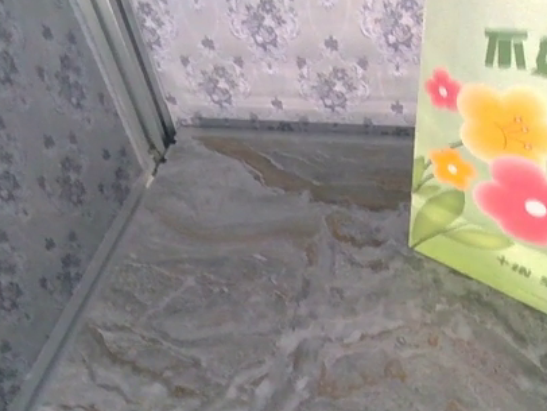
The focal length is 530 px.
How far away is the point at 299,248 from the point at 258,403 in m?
0.130

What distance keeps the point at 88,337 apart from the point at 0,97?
7.43 inches

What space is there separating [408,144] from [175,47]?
0.238m

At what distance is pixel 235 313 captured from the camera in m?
0.386

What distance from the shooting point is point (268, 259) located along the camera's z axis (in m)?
0.417

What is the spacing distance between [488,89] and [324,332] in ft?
0.622

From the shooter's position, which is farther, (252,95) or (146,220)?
(252,95)

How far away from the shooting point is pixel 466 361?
336mm

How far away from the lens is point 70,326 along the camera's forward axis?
17.70 inches

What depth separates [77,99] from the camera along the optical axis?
0.477 meters

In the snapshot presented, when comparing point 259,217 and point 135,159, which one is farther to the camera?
point 135,159

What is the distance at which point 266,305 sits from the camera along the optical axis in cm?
38.7

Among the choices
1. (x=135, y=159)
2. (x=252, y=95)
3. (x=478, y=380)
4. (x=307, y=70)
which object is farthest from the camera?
(x=135, y=159)

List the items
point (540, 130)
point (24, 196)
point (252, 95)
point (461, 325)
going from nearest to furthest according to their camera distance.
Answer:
point (540, 130), point (461, 325), point (24, 196), point (252, 95)

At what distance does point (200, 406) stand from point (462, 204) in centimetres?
21.4

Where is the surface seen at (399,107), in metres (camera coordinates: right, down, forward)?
(0.116, -0.090, 0.499)

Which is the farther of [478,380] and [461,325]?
[461,325]

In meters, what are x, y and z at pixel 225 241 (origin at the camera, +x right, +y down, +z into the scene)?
(-0.040, 0.030, 0.436)

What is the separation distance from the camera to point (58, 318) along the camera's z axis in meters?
0.465

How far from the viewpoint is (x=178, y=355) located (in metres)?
0.368

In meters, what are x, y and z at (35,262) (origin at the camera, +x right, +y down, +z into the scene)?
(-0.198, 0.047, 0.433)

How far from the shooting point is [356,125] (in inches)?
20.51

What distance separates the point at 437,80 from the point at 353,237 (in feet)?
0.541
